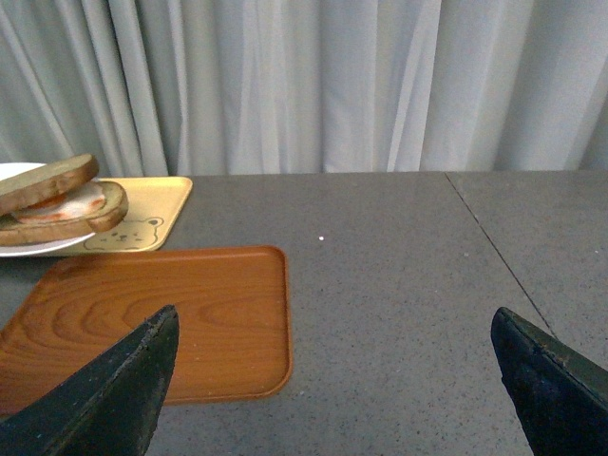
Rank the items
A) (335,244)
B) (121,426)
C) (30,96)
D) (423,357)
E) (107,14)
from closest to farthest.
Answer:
1. (121,426)
2. (423,357)
3. (335,244)
4. (107,14)
5. (30,96)

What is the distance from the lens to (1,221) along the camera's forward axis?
409 mm

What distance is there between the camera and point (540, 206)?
62.2 centimetres

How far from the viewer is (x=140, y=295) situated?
450 mm

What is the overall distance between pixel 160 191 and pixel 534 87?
684 mm

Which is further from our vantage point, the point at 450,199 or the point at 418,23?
the point at 450,199

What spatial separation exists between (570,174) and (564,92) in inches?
6.90

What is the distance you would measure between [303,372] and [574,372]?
310 millimetres

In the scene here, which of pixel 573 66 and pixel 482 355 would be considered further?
pixel 573 66

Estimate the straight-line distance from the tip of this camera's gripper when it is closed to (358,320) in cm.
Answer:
32.6

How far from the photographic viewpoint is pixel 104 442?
69mm

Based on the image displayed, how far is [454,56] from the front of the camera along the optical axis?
597 mm

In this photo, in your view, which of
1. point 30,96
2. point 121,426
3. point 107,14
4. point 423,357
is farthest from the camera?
point 30,96

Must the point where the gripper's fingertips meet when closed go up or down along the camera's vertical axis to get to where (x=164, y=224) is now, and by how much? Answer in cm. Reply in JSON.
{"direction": "up", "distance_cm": 3.4}

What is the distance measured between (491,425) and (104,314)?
40.7cm

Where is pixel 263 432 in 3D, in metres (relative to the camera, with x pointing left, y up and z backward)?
(0.034, -0.167, -0.312)

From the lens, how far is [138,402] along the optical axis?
79 millimetres

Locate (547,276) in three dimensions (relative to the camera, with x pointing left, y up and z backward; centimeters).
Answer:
(-30.6, -5.6, -47.2)

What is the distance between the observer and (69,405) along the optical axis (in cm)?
6.4

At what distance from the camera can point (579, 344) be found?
0.383 m

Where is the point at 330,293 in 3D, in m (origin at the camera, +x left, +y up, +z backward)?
(-0.031, -0.072, -0.450)

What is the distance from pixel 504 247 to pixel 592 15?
1.250 feet

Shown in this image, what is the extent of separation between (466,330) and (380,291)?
0.337 ft

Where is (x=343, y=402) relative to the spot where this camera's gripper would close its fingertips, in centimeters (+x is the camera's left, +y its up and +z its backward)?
(-2.7, -12.8, -23.4)

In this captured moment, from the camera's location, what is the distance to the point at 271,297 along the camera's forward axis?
44.4 centimetres

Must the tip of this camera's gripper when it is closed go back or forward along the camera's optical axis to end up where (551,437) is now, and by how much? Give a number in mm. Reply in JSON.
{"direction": "back", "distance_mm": 22}
